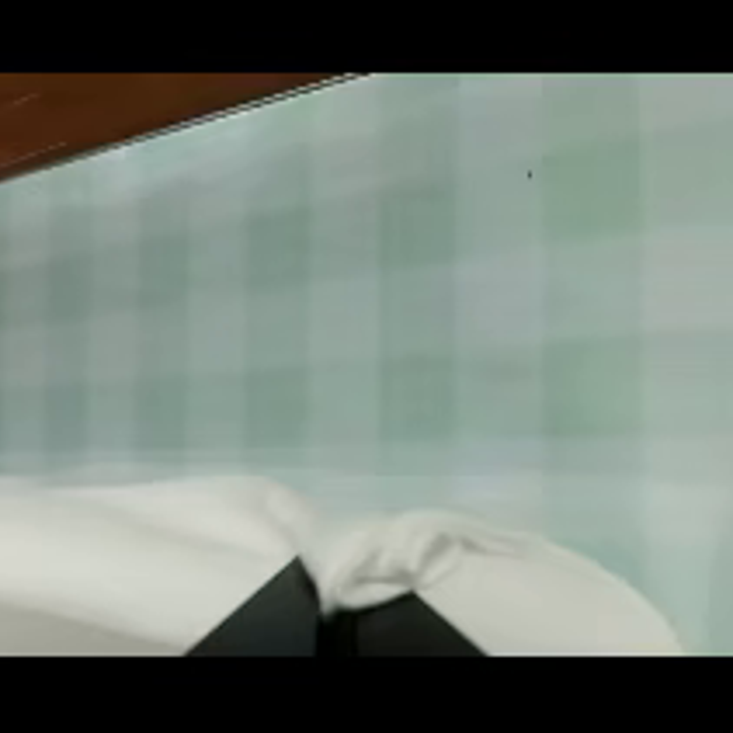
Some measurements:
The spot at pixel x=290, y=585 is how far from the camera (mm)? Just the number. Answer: 161
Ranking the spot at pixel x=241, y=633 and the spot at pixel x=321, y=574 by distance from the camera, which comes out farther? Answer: spot at pixel x=321, y=574
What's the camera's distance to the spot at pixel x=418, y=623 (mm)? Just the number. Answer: 142
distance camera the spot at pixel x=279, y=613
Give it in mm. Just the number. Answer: 146
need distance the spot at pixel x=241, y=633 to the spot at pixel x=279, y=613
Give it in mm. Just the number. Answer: 12
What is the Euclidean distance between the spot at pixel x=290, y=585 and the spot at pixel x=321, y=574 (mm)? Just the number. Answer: 11
